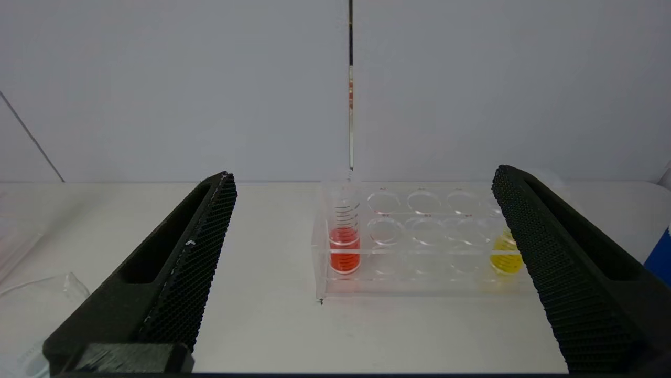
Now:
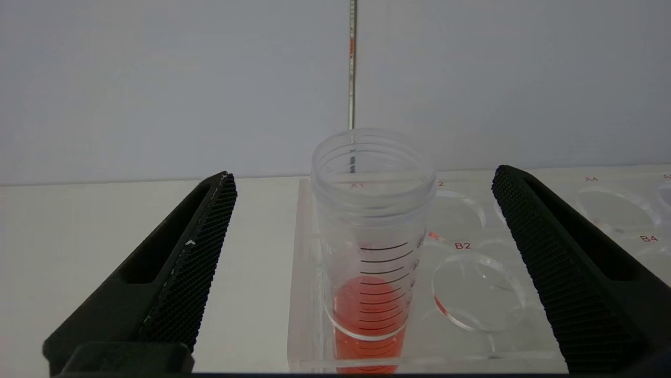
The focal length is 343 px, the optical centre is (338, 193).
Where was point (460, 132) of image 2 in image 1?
[416, 158]
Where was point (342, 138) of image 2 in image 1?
[345, 160]
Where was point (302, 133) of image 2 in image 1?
[322, 156]
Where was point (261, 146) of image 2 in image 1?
[298, 163]
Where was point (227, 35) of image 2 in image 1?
[284, 106]
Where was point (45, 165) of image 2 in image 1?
[174, 170]
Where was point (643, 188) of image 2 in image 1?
hidden
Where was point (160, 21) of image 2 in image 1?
[250, 99]
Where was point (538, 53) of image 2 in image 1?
[456, 116]
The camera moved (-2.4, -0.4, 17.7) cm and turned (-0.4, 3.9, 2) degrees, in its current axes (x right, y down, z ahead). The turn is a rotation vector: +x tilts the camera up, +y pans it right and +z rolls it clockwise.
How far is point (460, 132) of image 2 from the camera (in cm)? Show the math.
Same point in image 1: (416, 158)
Lens distortion: small
With the camera's turn undone = (416, 158) rotated by (0.4, -3.9, -2) degrees = (391, 154)
Shift in x = 391 - 460 = -69 px
Pixels from centre = 391 - 338 = 53 px
Depth = (focal length * move right - pixels from centre * move ahead) / shift = (343 * (-2.4) - 53 * 17.7) / (-69) = (-823.2 - 938.1) / (-69) = -1761.3 / (-69) = 25.5 cm
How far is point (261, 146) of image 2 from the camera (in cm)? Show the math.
Same point in image 1: (298, 163)
Lens distortion: small
With the camera's turn undone = (298, 163) rotated by (0.4, -3.9, -2) degrees = (273, 162)
Shift in y = 162 - 146 = 16 px
Pixels from centre = 162 - 193 = -31 px
Depth = (focal length * move down - pixels from centre * move ahead) / shift = (343 * (-0.4) - (-31) * 17.7) / 16 = (-137.2 - (-548.7)) / 16 = 411.5 / 16 = 25.7 cm
